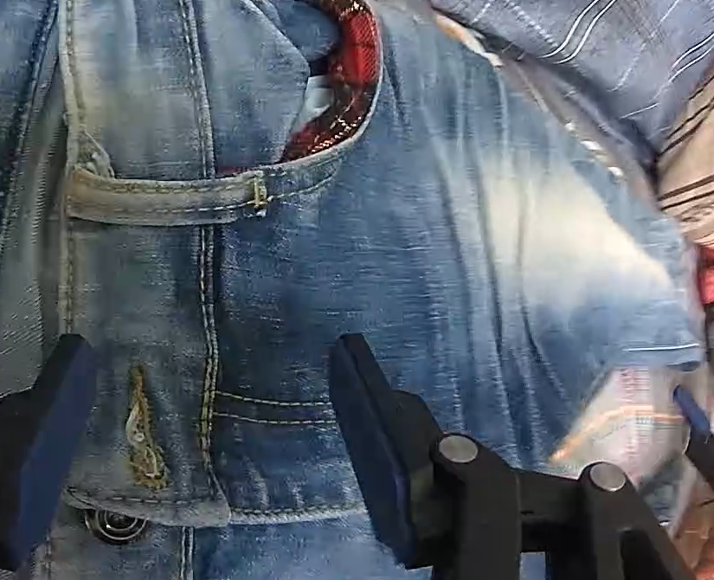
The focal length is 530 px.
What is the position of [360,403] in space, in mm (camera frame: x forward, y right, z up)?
(101, 1, -22)

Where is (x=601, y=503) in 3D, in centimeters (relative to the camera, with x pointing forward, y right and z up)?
(7.5, 4.1, -3.5)

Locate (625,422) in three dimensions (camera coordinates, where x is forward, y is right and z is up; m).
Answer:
(0.352, 0.203, -0.102)

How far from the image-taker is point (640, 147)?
54.5 cm

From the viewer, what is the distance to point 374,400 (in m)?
0.098

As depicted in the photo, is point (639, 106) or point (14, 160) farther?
point (639, 106)

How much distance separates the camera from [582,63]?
0.399 metres

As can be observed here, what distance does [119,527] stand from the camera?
0.359ft

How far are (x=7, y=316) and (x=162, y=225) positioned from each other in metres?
0.045

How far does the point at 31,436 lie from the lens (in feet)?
0.231

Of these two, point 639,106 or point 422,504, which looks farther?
point 639,106

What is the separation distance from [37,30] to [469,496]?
143 millimetres

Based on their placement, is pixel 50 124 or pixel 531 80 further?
pixel 531 80

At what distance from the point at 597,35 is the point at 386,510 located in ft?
1.388

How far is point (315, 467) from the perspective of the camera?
14.6 cm

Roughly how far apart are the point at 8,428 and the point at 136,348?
4.9 centimetres

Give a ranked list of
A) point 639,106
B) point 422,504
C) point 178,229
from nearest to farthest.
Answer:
point 422,504, point 178,229, point 639,106

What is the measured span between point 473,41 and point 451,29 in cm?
2.0

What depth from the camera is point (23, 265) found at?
0.103 meters

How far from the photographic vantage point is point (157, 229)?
0.124 metres

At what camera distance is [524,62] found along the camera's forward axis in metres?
0.375

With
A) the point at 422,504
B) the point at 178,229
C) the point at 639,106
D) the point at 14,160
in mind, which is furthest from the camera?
the point at 639,106

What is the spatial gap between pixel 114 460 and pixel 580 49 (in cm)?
43.4
